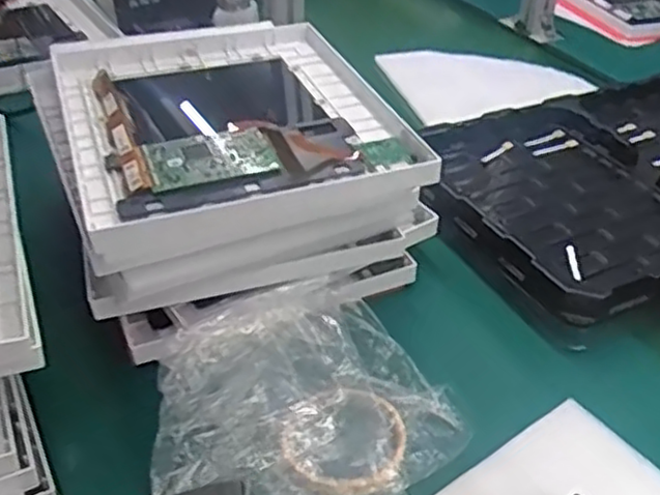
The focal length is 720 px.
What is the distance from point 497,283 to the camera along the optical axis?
0.622m

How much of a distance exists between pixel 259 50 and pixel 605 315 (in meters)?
0.418

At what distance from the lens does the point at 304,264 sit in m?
0.580

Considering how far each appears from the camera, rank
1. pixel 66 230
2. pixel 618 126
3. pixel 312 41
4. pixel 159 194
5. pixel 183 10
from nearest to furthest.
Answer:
pixel 159 194 → pixel 66 230 → pixel 312 41 → pixel 618 126 → pixel 183 10

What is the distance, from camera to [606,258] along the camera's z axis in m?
0.634

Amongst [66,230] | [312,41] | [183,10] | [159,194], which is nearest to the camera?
[159,194]

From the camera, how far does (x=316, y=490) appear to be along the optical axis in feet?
1.552

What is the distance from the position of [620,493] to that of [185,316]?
357 millimetres

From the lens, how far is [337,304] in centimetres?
59.3

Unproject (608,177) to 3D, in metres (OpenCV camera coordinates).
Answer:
(0.293, -0.074, 0.744)

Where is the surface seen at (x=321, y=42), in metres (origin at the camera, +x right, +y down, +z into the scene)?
(-0.007, -0.199, 0.715)

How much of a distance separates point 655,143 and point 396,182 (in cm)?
41.8

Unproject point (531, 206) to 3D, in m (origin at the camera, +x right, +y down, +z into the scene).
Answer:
(0.196, -0.040, 0.694)

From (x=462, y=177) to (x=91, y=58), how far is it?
37.0 cm

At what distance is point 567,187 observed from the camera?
0.727 m

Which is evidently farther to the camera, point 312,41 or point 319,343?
point 312,41

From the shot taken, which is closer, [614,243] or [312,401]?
[312,401]

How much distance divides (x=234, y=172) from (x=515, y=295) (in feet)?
0.851

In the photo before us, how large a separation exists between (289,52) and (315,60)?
0.037 metres

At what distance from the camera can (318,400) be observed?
0.519 meters

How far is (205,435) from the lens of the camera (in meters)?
0.494

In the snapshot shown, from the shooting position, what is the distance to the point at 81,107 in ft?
2.055

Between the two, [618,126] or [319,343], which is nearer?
[319,343]
